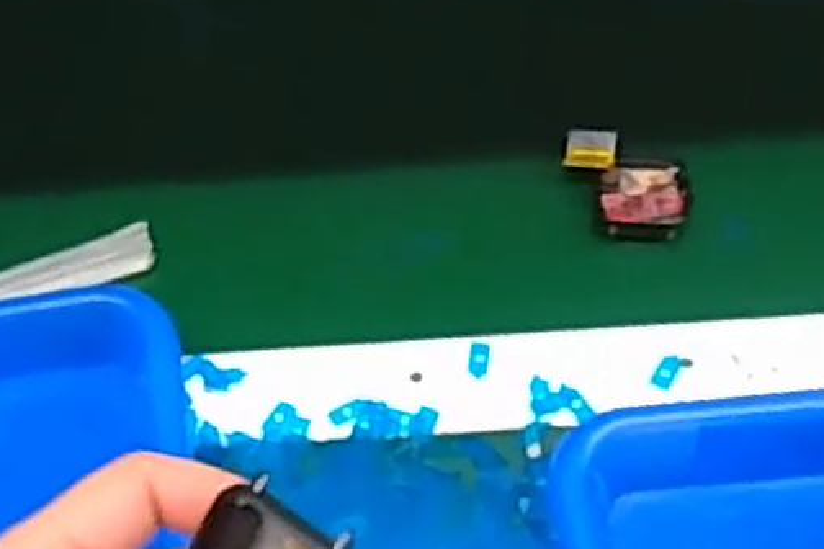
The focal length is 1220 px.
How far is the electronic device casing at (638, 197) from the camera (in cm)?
50.1
